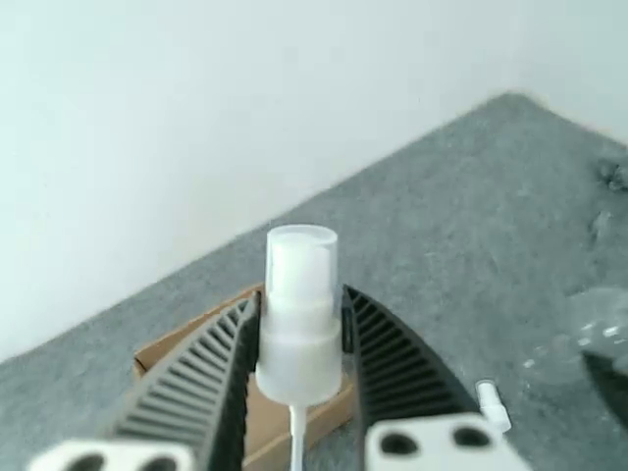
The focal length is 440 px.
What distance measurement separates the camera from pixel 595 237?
1.821 feet

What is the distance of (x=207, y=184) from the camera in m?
0.54

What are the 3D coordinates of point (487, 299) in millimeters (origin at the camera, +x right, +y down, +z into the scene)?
(198, 70, 503)

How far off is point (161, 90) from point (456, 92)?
1.497ft

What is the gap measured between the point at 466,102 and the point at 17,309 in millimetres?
685

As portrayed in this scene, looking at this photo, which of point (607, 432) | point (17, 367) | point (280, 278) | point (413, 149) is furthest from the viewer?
point (413, 149)

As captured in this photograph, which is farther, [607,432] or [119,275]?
[119,275]

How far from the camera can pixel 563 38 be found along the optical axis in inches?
25.27

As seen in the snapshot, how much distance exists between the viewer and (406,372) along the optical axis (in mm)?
93

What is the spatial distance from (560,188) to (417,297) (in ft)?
0.95

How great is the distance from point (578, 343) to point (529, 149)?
0.35 metres

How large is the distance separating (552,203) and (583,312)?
0.18 meters

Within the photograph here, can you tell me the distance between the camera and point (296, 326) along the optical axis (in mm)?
118

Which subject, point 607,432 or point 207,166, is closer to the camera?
point 607,432

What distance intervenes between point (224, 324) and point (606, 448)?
41.8 centimetres

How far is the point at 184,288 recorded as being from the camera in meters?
0.55

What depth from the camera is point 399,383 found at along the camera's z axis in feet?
0.30

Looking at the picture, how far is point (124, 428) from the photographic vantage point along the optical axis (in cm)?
7.9

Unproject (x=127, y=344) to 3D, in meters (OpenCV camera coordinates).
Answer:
(-0.209, 0.121, 0.501)

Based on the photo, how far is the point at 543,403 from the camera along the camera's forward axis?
41.5cm

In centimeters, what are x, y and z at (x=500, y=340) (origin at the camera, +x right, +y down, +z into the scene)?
(19.8, 10.8, 46.5)

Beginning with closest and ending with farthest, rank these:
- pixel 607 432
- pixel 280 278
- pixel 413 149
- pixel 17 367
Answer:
pixel 280 278 → pixel 607 432 → pixel 17 367 → pixel 413 149

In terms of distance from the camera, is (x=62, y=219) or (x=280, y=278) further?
(x=62, y=219)
